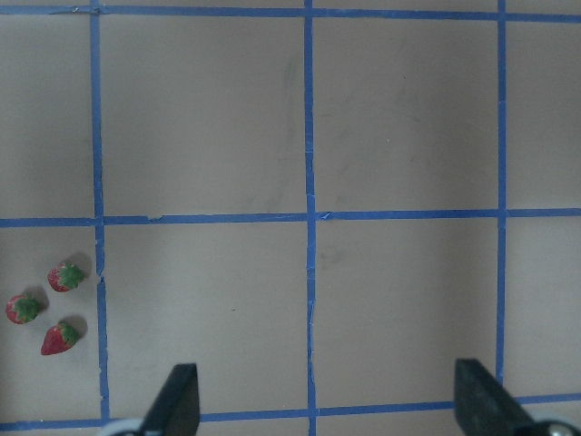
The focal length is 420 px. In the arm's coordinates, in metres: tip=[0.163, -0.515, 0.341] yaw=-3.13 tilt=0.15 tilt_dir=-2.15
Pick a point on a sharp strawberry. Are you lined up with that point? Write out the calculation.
Sharp strawberry: pixel (23, 308)
Where the gripper would land: (282, 273)
Offset right in the picture ≈ -0.283 m
Offset up in the picture ≈ -0.026 m
Picture right, in the arm's axes = (cos(yaw), sin(yaw)) = (cos(-3.13), sin(-3.13)) = (-1.000, -0.012)
Picture up, in the arm's axes = (-sin(yaw), cos(yaw)) = (0.012, -1.000)
Move = offset right × picture right + offset up × picture up = -0.283 × (-1.000, -0.012) + (-0.026) × (0.012, -1.000) = (0.283, 0.029) m
Goal = tip + move = (0.163, -0.515) + (0.283, 0.029) = (0.446, -0.486) m
Distance to move = √(0.283² + 0.029²) = 0.284 m
Lined up (within 0.02 m)? 0.284 ≥ 0.02, so no
